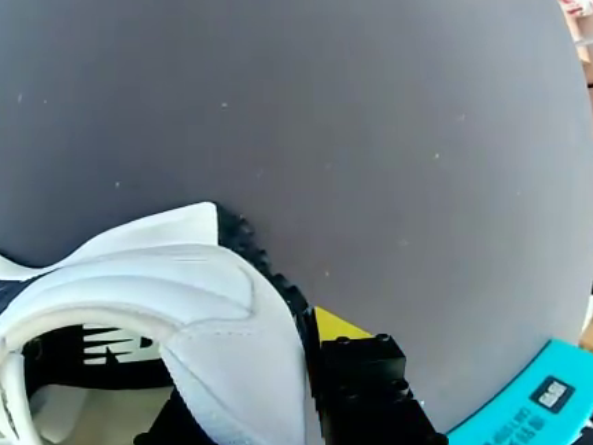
please estimate depth for the spot at (118, 286)
Give it in centimetres. Return JSON.
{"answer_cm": 7.3}

Is the spot at (470, 363) or the spot at (389, 231) the nearer one? Return JSON.
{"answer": "spot at (389, 231)"}

What is the depth value of the spot at (94, 132), in centimetres? Return JSON.
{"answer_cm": 12.2}

What's the distance to the spot at (371, 135) from the camera position, in centimetres? Return JSON.
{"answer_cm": 16.5}

I'm checking: the spot at (463, 216) further than 30 centimetres from the camera? Return JSON.
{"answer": false}

What is the distance between the camera and the spot at (272, 261), in centimetres? Return JSON.
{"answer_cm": 15.8}

how far apart the spot at (272, 261) and the spot at (118, 286)
Give it in centimetres. Return JSON.
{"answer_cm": 9.3}

